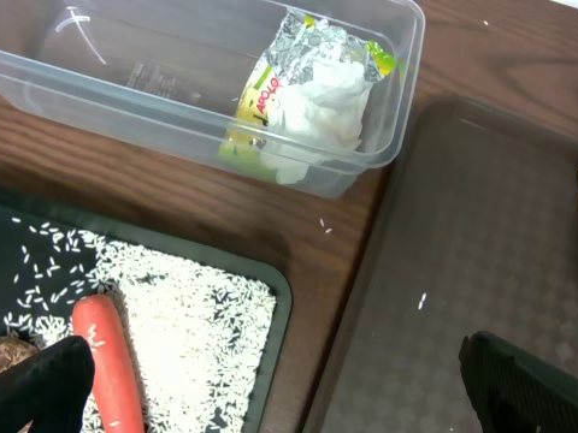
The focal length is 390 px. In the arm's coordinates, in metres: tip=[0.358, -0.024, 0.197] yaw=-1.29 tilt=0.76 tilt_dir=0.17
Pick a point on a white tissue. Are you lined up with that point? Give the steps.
White tissue: at (317, 107)
Going straight down, the gripper lands at: (247, 343)
Gap right in the picture ≈ 0.042 m
Gap up in the picture ≈ 0.159 m
Picture right, in the arm's axes = (cos(yaw), sin(yaw)) = (cos(-1.29), sin(-1.29)) = (0.277, -0.961)
Picture up, in the arm's axes = (-sin(yaw), cos(yaw)) = (0.961, 0.277)
Move = gap right * picture right + gap up * picture up = 0.042 * (0.277, -0.961) + 0.159 * (0.961, 0.277) = (0.164, 0.004) m
Goal = tip + move = (0.358, -0.024) + (0.164, 0.004) = (0.522, -0.020) m
Distance to move = sqrt(0.164^2 + 0.004^2) = 0.164 m
Lined up (within 0.02 m)? 0.164 >= 0.02, so no
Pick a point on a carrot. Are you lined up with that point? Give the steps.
Carrot: at (98, 326)
Going straight down, the gripper lands at: (247, 343)
Gap right in the picture ≈ -0.099 m
Gap up in the picture ≈ 0.010 m
Picture right, in the arm's axes = (cos(yaw), sin(yaw)) = (cos(-1.29), sin(-1.29)) = (0.277, -0.961)
Picture up, in the arm's axes = (-sin(yaw), cos(yaw)) = (0.961, 0.277)
Move = gap right * picture right + gap up * picture up = -0.099 * (0.277, -0.961) + 0.010 * (0.961, 0.277) = (-0.018, 0.098) m
Goal = tip + move = (0.358, -0.024) + (-0.018, 0.098) = (0.340, 0.074) m
Distance to move = sqrt((-0.018)^2 + 0.098^2) = 0.100 m
Lined up (within 0.02 m)? 0.100 >= 0.02, so no
